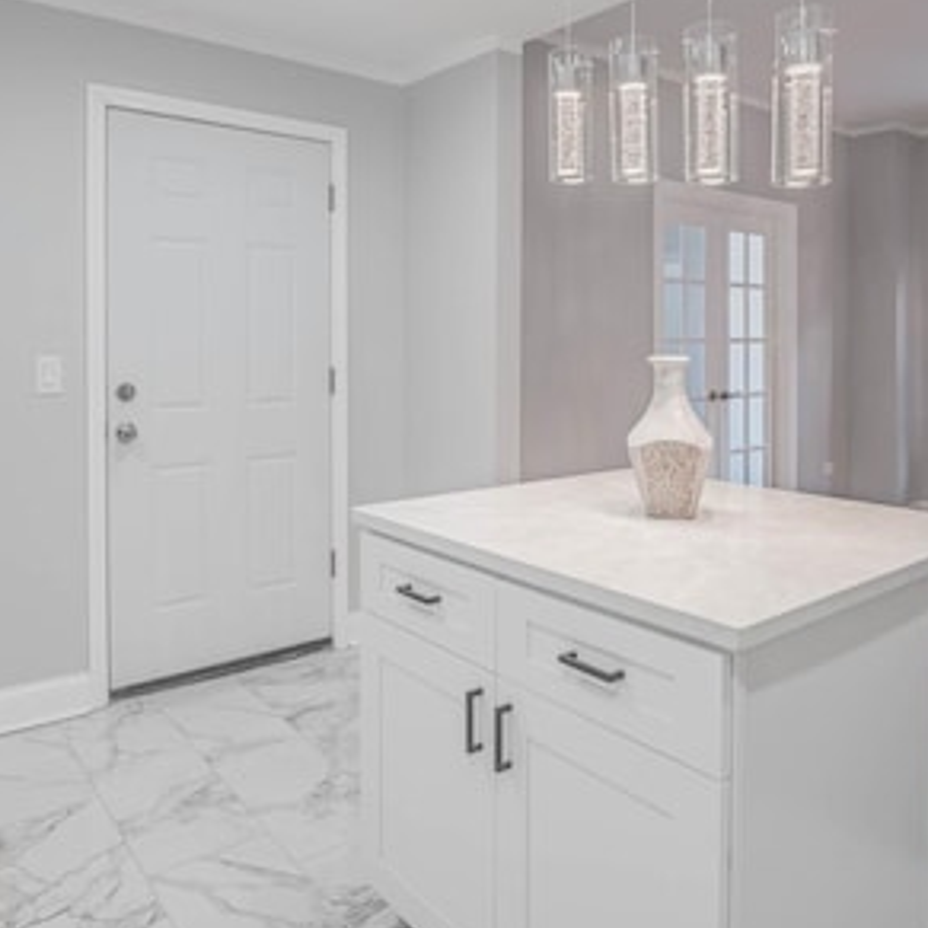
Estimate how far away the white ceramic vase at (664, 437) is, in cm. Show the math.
Endpoints: (669, 354), (669, 520)
Actual span ≈ 34.2 cm
Span in the image = 520 - 354 = 166 px
Focal length ≈ 880 px
Distance = focal length · actual span / span in the image = 880 · 34.2 / 166 = 181.3 cm
